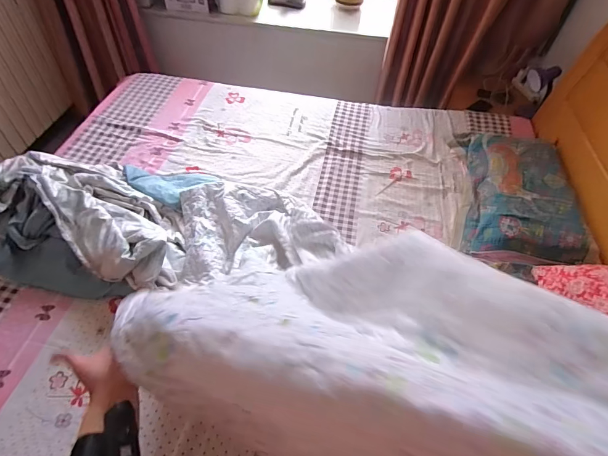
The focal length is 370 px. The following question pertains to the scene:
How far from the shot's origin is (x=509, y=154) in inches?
59.20

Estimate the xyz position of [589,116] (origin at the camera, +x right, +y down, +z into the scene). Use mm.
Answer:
(1138, -443, 1459)

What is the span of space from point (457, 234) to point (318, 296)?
84.6 cm

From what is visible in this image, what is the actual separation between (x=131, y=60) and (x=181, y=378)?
2.379m

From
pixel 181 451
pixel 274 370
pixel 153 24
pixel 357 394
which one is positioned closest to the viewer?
pixel 357 394

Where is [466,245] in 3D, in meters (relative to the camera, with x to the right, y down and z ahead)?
(0.584, 0.063, 1.317)

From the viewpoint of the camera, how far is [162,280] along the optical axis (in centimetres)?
108.5

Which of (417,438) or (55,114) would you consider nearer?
(417,438)

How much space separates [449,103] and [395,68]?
0.445 m

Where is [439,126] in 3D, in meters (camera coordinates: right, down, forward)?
(0.664, -0.497, 1.796)

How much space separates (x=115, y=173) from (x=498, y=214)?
1.415 m

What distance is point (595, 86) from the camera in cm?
147.7

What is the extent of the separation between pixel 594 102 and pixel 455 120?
21.66 inches

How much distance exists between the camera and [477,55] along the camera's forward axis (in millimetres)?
2157

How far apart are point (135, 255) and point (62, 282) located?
0.887 feet

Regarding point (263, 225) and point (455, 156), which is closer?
point (263, 225)

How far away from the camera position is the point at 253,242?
119.9 centimetres

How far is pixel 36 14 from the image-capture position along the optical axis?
2.021 metres

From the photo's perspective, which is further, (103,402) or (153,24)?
(153,24)

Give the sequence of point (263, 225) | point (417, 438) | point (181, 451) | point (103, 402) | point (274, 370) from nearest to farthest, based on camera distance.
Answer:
point (417, 438)
point (274, 370)
point (103, 402)
point (181, 451)
point (263, 225)

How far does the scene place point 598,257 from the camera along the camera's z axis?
1.203 m

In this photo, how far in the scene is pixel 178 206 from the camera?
1.298 m

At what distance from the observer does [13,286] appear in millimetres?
1101
